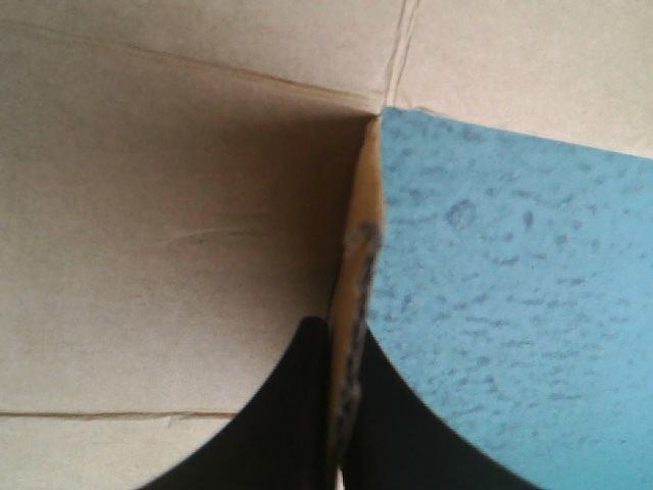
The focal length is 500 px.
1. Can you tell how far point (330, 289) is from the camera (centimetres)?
About 14.9 centimetres.
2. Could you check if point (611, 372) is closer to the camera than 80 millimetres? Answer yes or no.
no
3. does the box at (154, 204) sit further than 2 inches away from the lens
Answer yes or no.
yes
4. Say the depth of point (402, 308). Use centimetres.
I'd say 15.7 centimetres.
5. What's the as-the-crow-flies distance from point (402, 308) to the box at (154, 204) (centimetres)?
~8.0 centimetres
